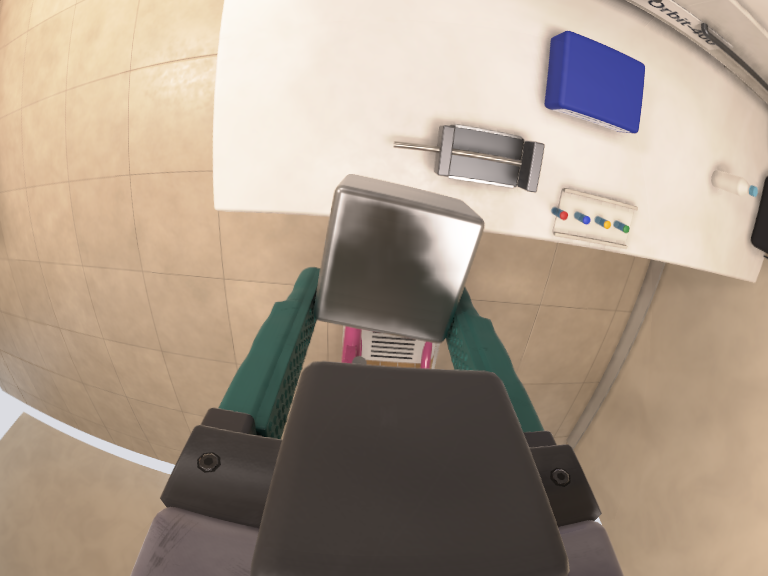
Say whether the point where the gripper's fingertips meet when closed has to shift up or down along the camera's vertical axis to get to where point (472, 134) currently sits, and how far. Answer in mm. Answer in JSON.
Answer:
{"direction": "up", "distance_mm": 341}

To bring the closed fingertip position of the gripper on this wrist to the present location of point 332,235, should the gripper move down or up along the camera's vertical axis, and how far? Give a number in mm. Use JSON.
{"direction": "up", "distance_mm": 19}

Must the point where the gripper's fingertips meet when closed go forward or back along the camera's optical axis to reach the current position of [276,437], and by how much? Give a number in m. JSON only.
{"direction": "back", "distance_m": 0.085}

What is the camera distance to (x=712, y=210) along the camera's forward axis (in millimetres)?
749

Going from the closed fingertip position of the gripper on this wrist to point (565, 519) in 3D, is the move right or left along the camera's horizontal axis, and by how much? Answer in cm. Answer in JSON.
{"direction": "right", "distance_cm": 3.3}

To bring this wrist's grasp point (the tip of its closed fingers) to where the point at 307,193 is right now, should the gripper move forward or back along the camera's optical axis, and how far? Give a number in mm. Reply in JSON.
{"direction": "forward", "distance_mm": 597}

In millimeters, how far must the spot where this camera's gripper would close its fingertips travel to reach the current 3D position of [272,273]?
1690

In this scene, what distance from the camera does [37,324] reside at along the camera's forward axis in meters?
1.941

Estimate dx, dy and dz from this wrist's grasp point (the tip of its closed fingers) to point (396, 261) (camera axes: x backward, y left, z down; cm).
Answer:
(4.7, -0.5, -1.0)

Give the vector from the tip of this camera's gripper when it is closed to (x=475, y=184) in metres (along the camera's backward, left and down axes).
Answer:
(-0.587, -0.215, -0.243)

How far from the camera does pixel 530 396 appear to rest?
2.154 metres

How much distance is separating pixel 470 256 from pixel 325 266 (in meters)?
0.053

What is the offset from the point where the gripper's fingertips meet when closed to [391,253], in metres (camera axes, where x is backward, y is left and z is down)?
(0.048, -0.004, -0.012)

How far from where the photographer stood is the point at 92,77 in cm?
119.4

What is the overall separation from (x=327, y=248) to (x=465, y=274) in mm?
51

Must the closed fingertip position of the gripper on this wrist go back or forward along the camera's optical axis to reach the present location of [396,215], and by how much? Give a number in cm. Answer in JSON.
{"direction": "back", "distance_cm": 5.4}

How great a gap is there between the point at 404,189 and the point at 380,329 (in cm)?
5.7

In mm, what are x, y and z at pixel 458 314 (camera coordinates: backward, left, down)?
(-134, -30, 11)

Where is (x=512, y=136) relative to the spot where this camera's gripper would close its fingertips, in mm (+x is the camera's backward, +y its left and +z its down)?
(-514, -291, -342)

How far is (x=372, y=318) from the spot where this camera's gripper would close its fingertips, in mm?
38
